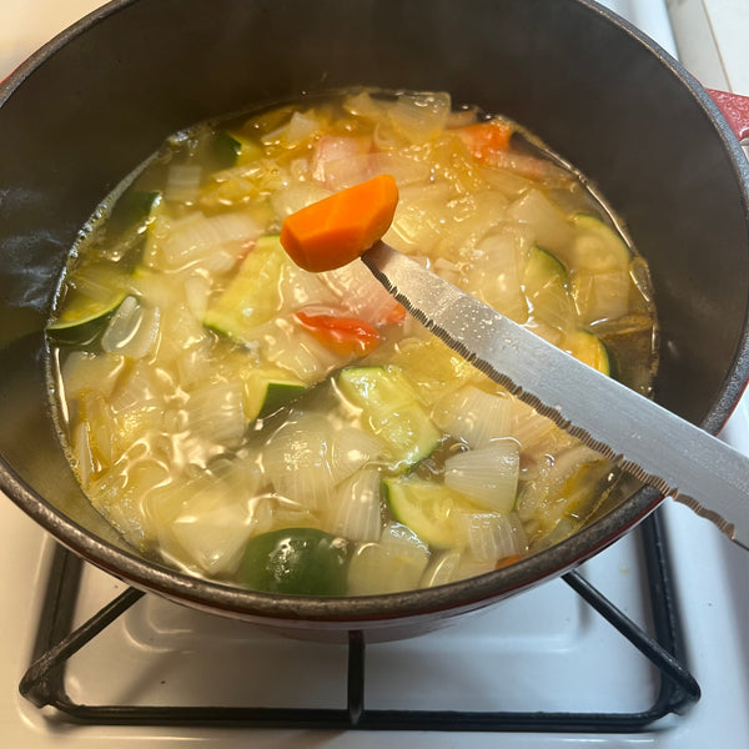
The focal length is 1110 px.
Give me the range from the camera to the zucchini at pixel 250,292. No need to be exact. Answer: 42 cm.
Quick one: depth of the gas burner grate at pixel 355,707? No need to be exact. Answer: 36 cm.
Tell me how far into the scene the spot at pixel 11,571 sits, measured from the camera. No need to be exact. Answer: 39 cm.
Does the carrot at pixel 340,225 fall at a range of less than 26 cm from the camera? Reply YES or NO. Answer: NO.
So how far away from us is the translucent onion piece at pixel 207,236 in this picture? No need to be exact. Answer: 44 cm.
How far does the spot at pixel 120,395 lie from the point of view of this shot? No need to be exact. Answer: 40 cm.
How far is the spot at pixel 342,342 from where the picture was taken? No need to be exact. Answer: 41 cm.
